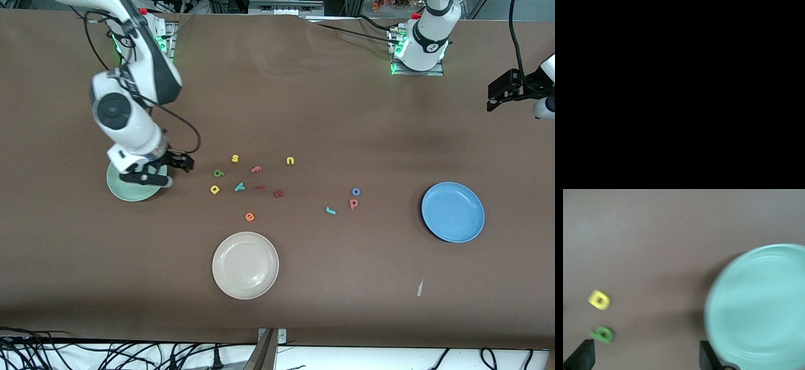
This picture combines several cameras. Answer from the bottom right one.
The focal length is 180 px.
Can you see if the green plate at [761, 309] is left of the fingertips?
no
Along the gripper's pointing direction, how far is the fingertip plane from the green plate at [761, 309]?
I'd say 11.1 centimetres.
